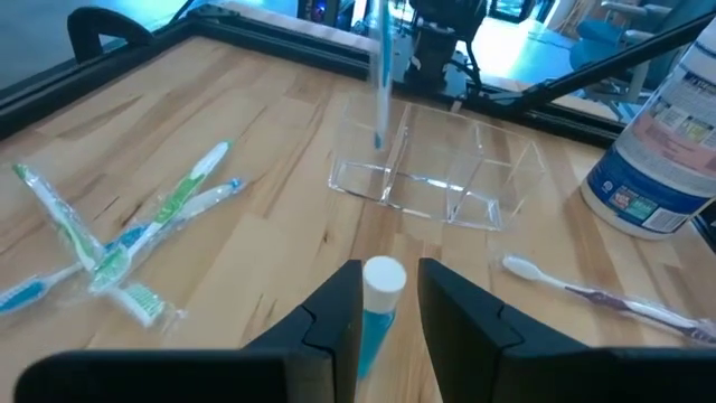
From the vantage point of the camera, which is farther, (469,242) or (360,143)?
(360,143)

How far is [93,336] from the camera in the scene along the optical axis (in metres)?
0.218

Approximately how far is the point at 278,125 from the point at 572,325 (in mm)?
351

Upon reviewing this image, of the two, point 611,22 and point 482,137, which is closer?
point 482,137

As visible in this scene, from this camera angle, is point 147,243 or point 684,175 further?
point 684,175

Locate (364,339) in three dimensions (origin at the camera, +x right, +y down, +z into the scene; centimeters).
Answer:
(0.2, 7.6, 20.4)

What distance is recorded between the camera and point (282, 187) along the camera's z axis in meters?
0.346

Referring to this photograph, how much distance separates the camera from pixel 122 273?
233 mm

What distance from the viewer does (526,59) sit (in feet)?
10.975

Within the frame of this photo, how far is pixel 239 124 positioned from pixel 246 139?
0.093 feet

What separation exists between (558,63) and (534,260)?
3842mm

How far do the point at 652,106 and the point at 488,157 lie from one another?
0.553ft

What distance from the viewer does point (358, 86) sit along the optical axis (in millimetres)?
531

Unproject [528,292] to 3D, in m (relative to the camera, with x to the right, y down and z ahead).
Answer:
(0.145, 0.076, 0.311)

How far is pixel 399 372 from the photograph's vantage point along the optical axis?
240 mm

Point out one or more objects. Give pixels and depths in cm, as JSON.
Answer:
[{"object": "purple-handled brush", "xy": [599, 299], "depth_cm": 31.1}, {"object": "organiser", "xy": [439, 177], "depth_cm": 40.8}]

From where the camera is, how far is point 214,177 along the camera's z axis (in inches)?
13.28

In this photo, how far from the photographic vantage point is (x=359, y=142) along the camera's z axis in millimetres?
425
